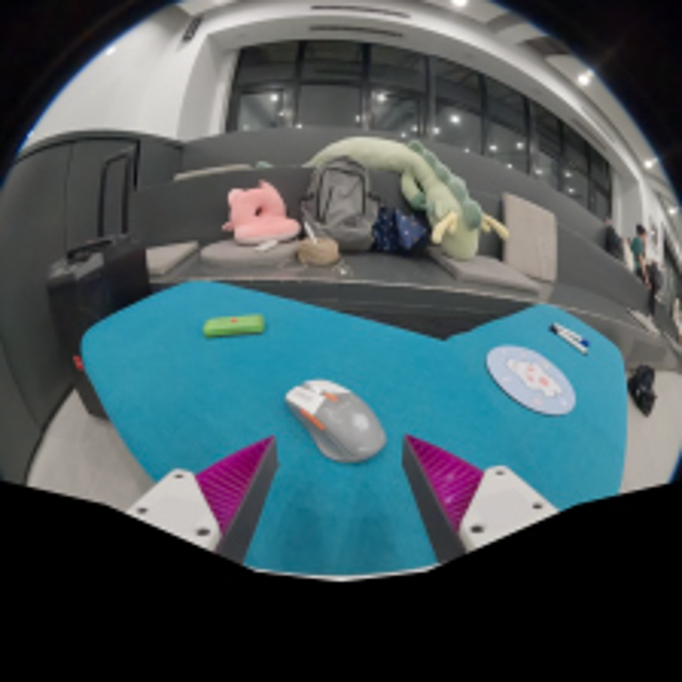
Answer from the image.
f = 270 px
If the camera may only move in a straight line, which of the pink plush at (x=260, y=208) or the grey computer mouse is the longer trip to bump?
[1] the grey computer mouse
[2] the pink plush
[2]

A horizontal scan of the image sees the green plush at (x=427, y=190) before the pink plush at (x=260, y=208). At which edge, right or left, does the scan finish?
[1] right
[2] left
[2]

Pulling a blind down over this picture from the top, which disappears first: the green plush at (x=427, y=190) or the grey computer mouse?
[1] the green plush
[2] the grey computer mouse
[1]

In the horizontal range covered by the pink plush at (x=260, y=208) and the green plush at (x=427, y=190), is the green plush at (x=427, y=190) at the left or right end?
[1] left
[2] right
[2]

